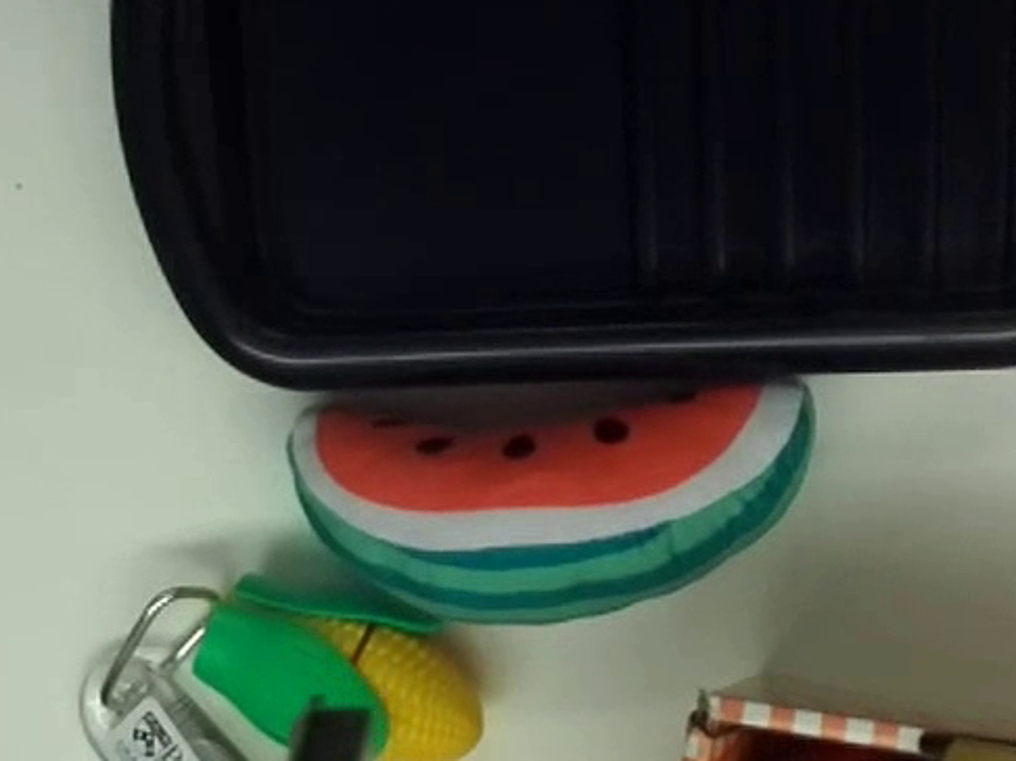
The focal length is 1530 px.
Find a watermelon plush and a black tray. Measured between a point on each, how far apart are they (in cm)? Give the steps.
Watermelon plush: at (546, 521), depth ≈ 36.3 cm
Black tray: at (630, 93), depth ≈ 38.9 cm
Gap in the image plane ≈ 11.2 cm
Depth gap = 38.9 − 36.3 = 2.6 cm
Straight-line distance = √(gap in the image plane² + depth gap²) = √(11.2² + 2.6²) = 11.5 cm
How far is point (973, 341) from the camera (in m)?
0.359
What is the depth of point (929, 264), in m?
0.385
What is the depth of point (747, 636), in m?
0.419
